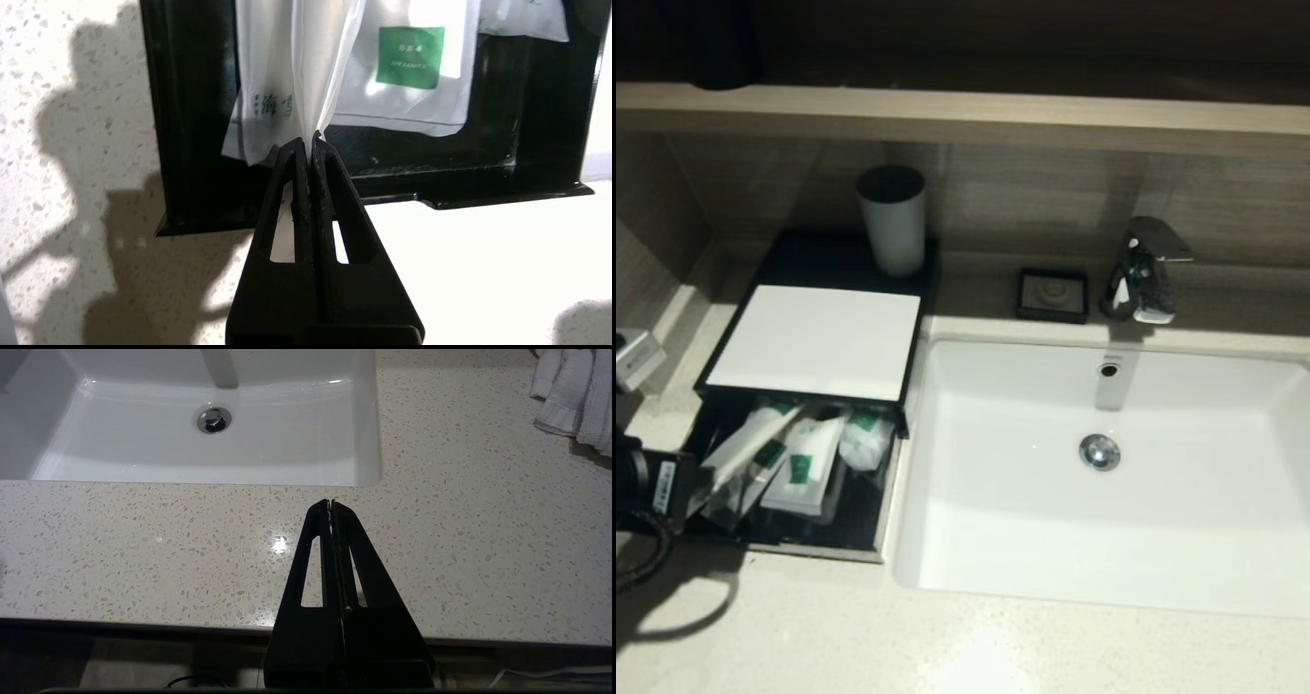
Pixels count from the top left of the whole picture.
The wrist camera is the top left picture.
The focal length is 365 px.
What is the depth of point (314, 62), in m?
0.142
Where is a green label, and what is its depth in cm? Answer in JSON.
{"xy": [410, 57], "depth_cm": 17.1}
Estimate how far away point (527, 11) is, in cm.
16.6
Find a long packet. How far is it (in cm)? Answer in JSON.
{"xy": [303, 46], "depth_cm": 14.4}
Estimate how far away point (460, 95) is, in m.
0.173
